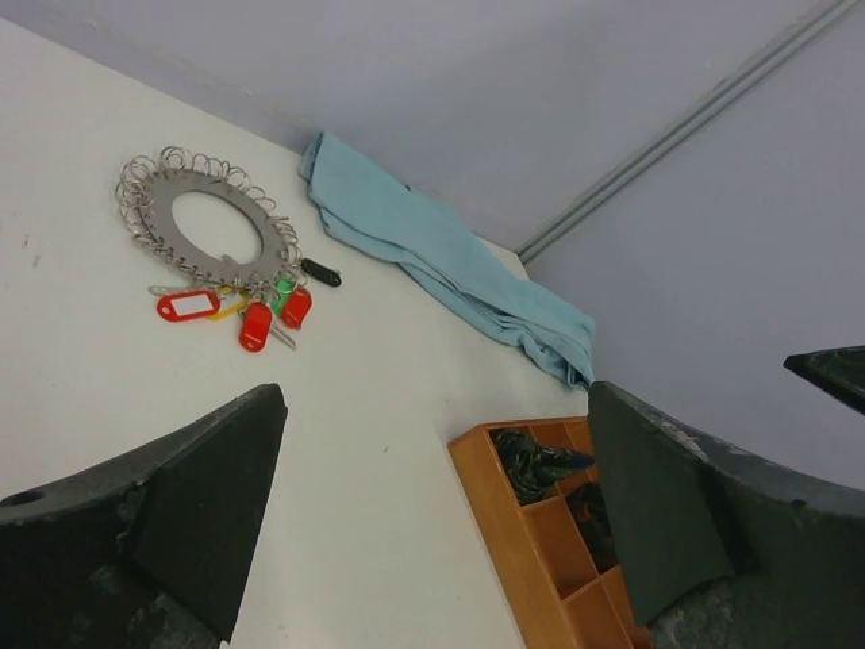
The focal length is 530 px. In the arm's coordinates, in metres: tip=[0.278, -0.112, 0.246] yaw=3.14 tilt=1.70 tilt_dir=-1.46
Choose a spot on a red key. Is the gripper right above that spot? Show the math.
Red key: pixel (299, 304)
Going straight down, the gripper lands at: (115, 628)
Error right in the image: about 0.038 m
Error up in the image: about 0.280 m
Image right, in the arm's axes = (cos(yaw), sin(yaw)) = (cos(3.14), sin(3.14)) = (-1.000, 0.002)
Image up, in the arm's axes = (-sin(yaw), cos(yaw)) = (-0.002, -1.000)
Move = error right * image right + error up * image up = 0.038 * (-1.000, 0.002) + 0.280 * (-0.002, -1.000) = (-0.039, -0.280) m
Target = tip + move = (0.278, -0.112) + (-0.039, -0.280) = (0.239, -0.392) m
Distance to move = sqrt((-0.039)^2 + (-0.280)^2) = 0.283 m
Lined up (within 0.02 m)? 0.283 >= 0.02, so no
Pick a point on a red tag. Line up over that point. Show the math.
Red tag: pixel (179, 307)
Going straight down, the gripper lands at: (115, 628)
Error right in the image: about -0.049 m (measured parallel to the ground, though from here the point appears right of the landing spot)
Error up in the image: about 0.209 m
Image right, in the arm's axes = (cos(yaw), sin(yaw)) = (cos(3.14), sin(3.14)) = (-1.000, 0.002)
Image up, in the arm's axes = (-sin(yaw), cos(yaw)) = (-0.002, -1.000)
Move = error right * image right + error up * image up = -0.049 * (-1.000, 0.002) + 0.209 * (-0.002, -1.000) = (0.049, -0.209) m
Target = tip + move = (0.278, -0.112) + (0.049, -0.209) = (0.327, -0.321) m
Distance to move = sqrt(0.049^2 + (-0.209)^2) = 0.215 m
Lined up already (within 0.02 m)? 0.215 >= 0.02, so no
